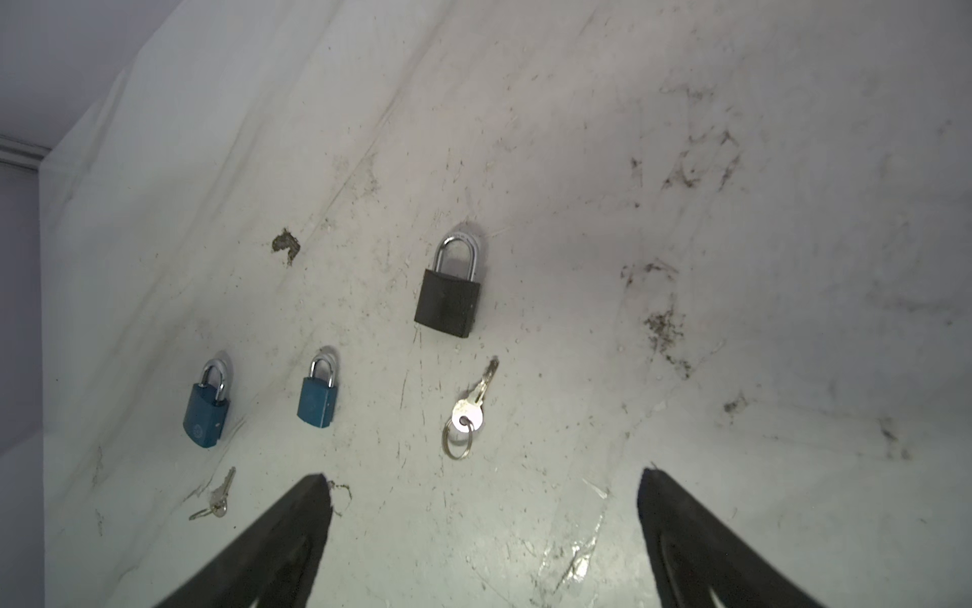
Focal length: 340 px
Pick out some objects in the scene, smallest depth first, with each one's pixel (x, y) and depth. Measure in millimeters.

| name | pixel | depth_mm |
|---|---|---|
| black padlock | [447, 304] | 179 |
| silver key | [467, 412] | 184 |
| blue padlock | [317, 400] | 219 |
| blue padlock | [206, 413] | 266 |
| silver key | [218, 499] | 277 |

